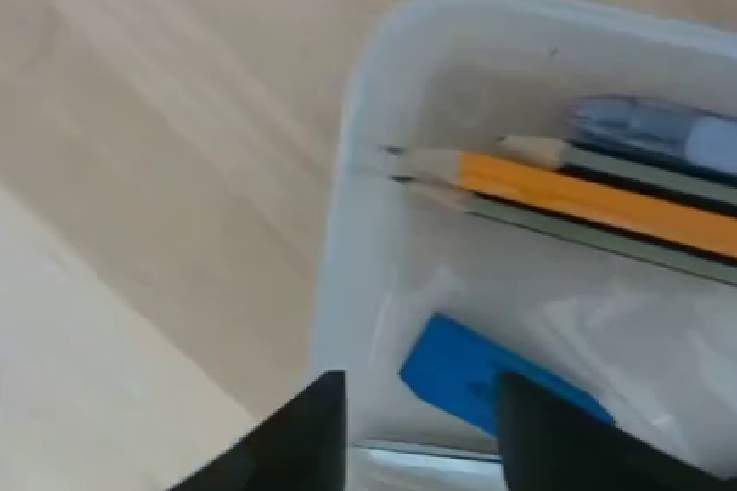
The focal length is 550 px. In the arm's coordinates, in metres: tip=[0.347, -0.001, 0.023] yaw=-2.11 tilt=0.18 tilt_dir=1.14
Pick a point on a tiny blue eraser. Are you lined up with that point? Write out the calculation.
Tiny blue eraser: at (454, 366)
Spot straight below the gripper: (431, 355)
Error right in the picture ≈ 0.005 m
Error up in the picture ≈ -0.001 m
Picture right, in the arm's axes = (cos(yaw), sin(yaw)) = (cos(-2.11), sin(-2.11)) = (-0.513, -0.858)
Picture up, in the arm's axes = (-sin(yaw), cos(yaw)) = (0.858, -0.513)
Move = error right · picture right + error up · picture up = 0.005 · (-0.513, -0.858) + (-0.001) · (0.858, -0.513) = (-0.003, -0.004) m
Target = tip + move = (0.347, -0.001) + (-0.003, -0.004) = (0.344, -0.005) m
Distance to move = √((-0.003)² + (-0.004)²) = 0.005 m
Lined up (within 0.02 m)? 0.005 < 0.02, so yes
